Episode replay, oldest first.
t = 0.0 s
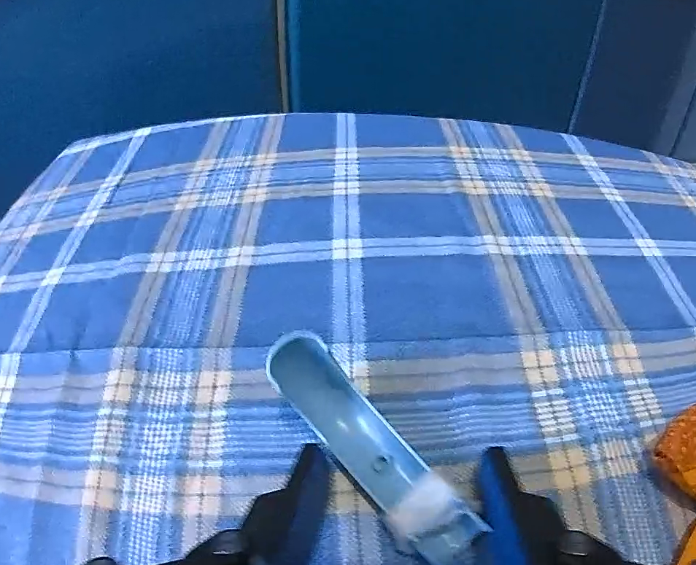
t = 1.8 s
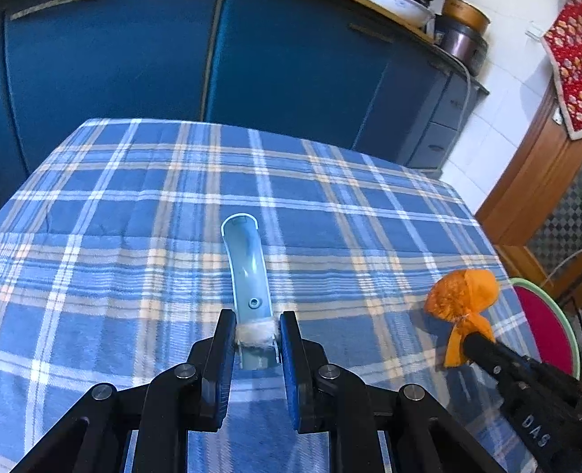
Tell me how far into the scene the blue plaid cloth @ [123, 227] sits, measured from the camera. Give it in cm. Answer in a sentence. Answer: Relative to the camera, the blue plaid cloth @ [123, 227] sits at a depth of 17.7 centimetres.
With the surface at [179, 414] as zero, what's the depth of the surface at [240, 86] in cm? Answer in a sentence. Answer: The front-to-back separation from the surface at [179, 414] back to the surface at [240, 86] is 43.0 centimetres.
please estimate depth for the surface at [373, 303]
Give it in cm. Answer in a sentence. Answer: The z-distance from the camera to the surface at [373, 303] is 19.2 centimetres.
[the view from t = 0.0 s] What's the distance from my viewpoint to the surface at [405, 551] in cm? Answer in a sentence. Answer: The z-distance from the camera to the surface at [405, 551] is 10.5 centimetres.
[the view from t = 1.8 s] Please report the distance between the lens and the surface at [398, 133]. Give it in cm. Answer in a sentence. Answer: The z-distance from the camera to the surface at [398, 133] is 87.5 centimetres.
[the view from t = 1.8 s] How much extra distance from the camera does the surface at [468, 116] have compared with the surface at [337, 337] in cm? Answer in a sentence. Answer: Compared with the surface at [337, 337], the surface at [468, 116] is farther from the lens by 88.4 centimetres.
